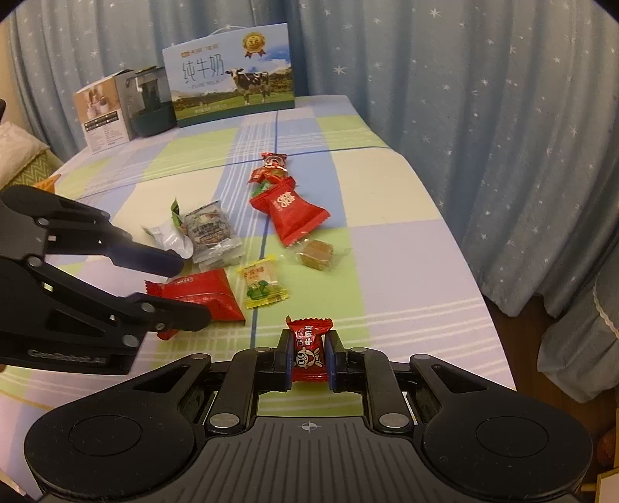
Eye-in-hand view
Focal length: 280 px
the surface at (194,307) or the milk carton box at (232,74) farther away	the milk carton box at (232,74)
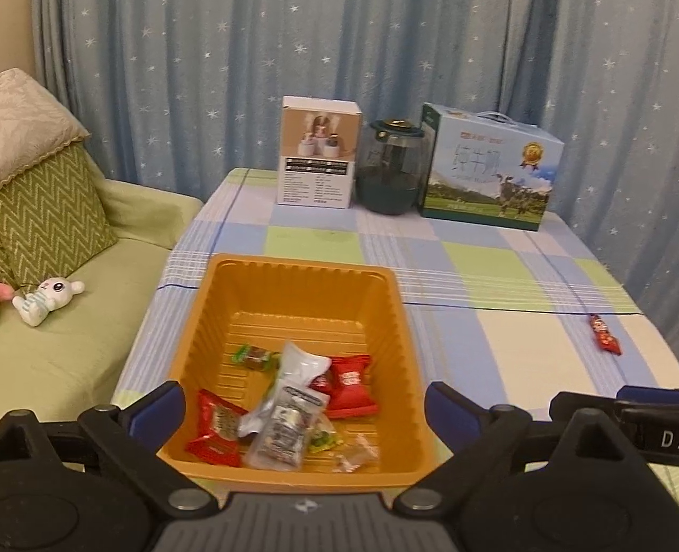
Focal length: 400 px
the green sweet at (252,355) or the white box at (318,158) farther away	the white box
